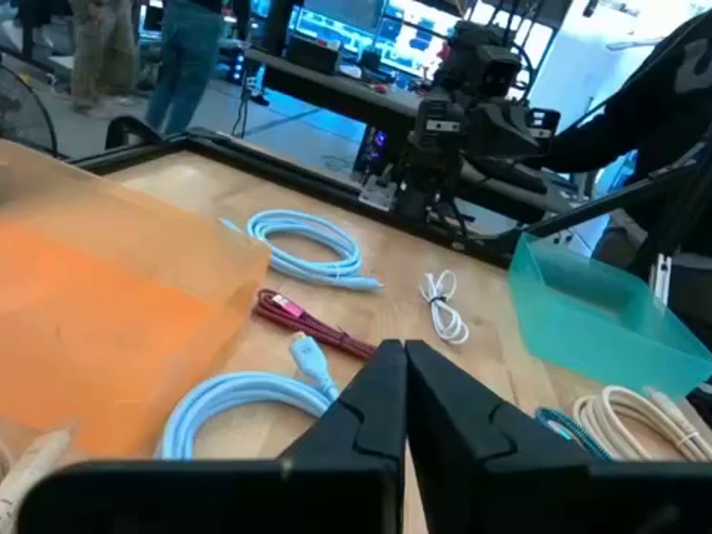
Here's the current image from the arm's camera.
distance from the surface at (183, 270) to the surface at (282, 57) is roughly 837mm
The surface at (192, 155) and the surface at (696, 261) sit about 803mm from each other.
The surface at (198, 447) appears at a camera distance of 271mm.
